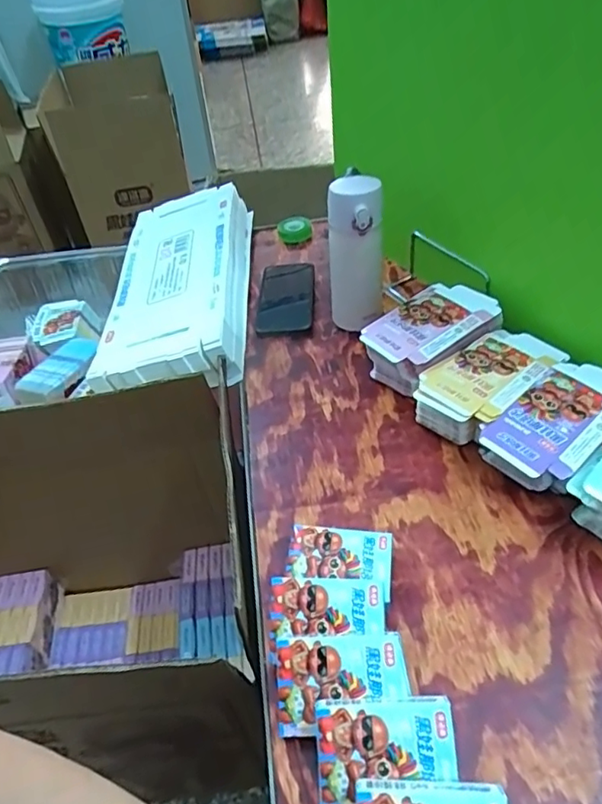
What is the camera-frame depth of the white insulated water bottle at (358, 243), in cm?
71.1
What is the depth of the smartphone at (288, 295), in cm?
82.1
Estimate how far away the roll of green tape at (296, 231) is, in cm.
95.9
